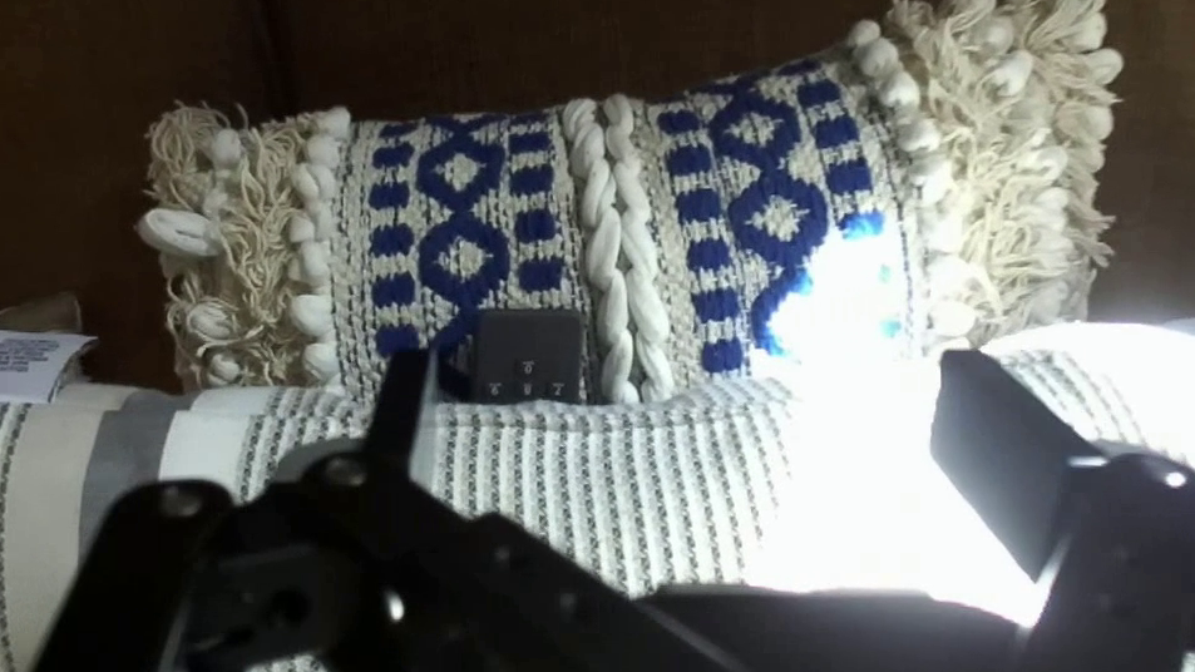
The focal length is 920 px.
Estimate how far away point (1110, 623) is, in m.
0.08
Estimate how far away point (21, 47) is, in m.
0.50
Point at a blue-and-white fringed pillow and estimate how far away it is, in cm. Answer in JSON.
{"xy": [830, 208], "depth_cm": 39.5}
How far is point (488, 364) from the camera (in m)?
0.38
